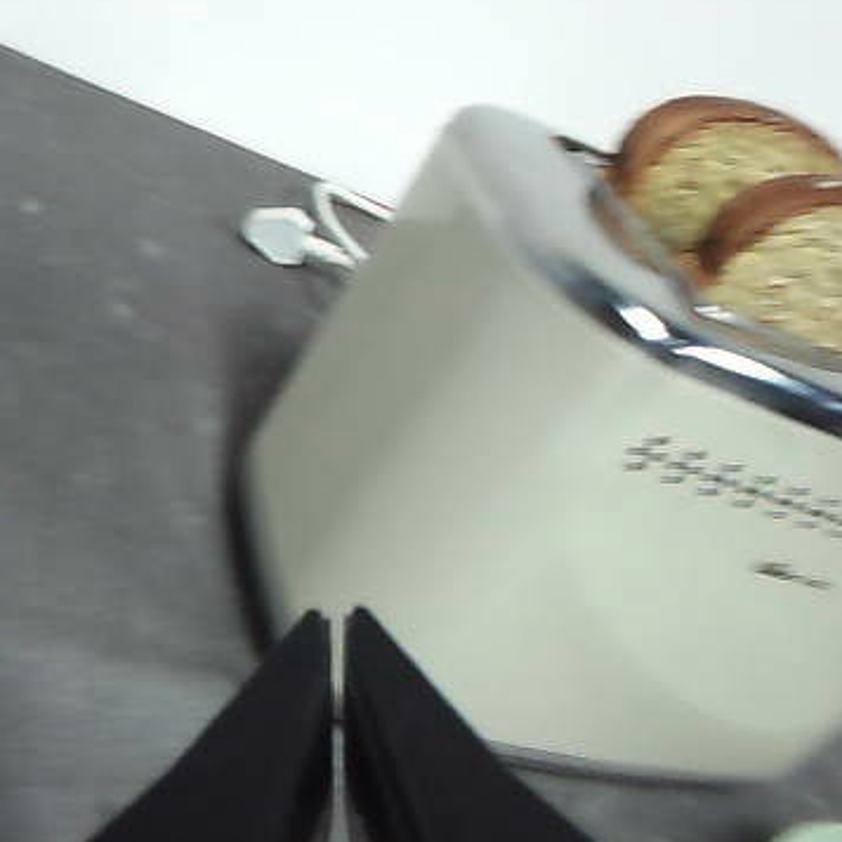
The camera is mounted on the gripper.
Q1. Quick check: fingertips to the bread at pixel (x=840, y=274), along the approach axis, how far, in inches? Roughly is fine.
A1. about 9 inches

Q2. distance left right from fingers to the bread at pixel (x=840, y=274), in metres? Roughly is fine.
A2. right 0.16 metres

